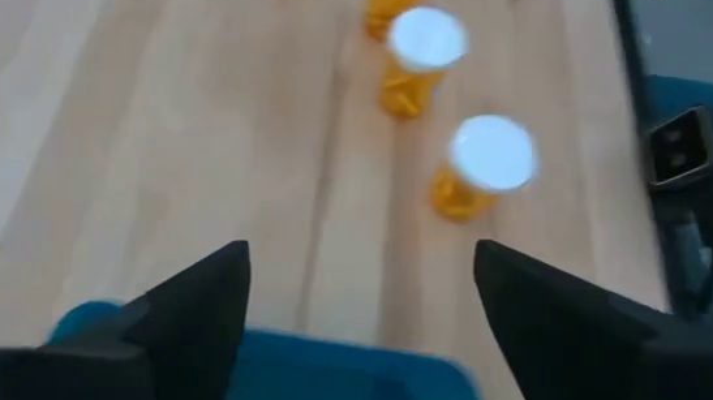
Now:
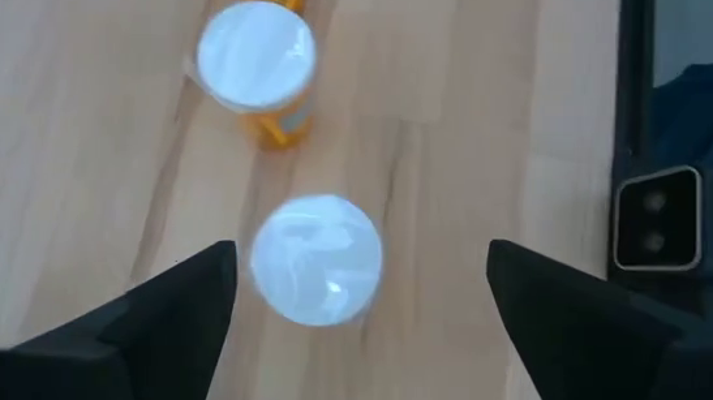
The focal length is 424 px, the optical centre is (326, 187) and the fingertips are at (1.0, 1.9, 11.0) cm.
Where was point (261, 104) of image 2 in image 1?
[427, 64]
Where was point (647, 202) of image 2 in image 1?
[668, 138]
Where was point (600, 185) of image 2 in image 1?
[631, 141]
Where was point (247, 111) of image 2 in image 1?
[415, 69]
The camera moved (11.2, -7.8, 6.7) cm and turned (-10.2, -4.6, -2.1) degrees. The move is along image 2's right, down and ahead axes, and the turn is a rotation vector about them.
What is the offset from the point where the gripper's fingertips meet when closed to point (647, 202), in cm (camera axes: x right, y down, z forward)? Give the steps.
Same point in image 1: (668, 138)
Lens distortion: small
Corrected for the turn = (668, 138) rotated by (10.2, 4.6, 2.1) degrees = (746, 67)
Shift in y = 67 - 202 = -135 px
Pixels from centre = 67 - 187 = -120 px
Depth = (focal length × move down - pixels from centre × move ahead) / shift = (424 × (-7.8) - (-120) × 6.7) / (-135) = (-3307.2 - (-804)) / (-135) = -2503.2 / (-135) = 18.5 cm
Right of the camera ≈ 14.2 cm
Down from the camera ≈ 0.7 cm
From the fingertips = (right, down, depth) - fingertips = (14.2, 0.7, 18.5) - (1.0, 1.9, 11.0) = (13.2, -1.2, 7.5) cm
Would closing now pinch that exact spot? no
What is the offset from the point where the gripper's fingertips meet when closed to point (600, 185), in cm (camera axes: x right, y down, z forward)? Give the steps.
Same point in image 1: (631, 141)
Lens distortion: small
Corrected for the turn = (631, 141) rotated by (10.2, 4.6, 2.1) degrees = (701, 70)
Shift in y = 70 - 185 = -115 px
Pixels from centre = 70 - 187 = -117 px
Depth = (focal length × move down - pixels from centre × move ahead) / shift = (424 × (-7.8) - (-117) × 6.7) / (-115) = (-3307.2 - (-783.9)) / (-115) = -2523.3 / (-115) = 21.9 cm
Right of the camera ≈ 14.3 cm
Down from the camera ≈ -0.1 cm
From the fingertips = (right, down, depth) - fingertips = (14.3, -0.1, 21.9) - (1.0, 1.9, 11.0) = (13.3, -2.0, 10.9) cm
Would closing now pinch that exact spot? no
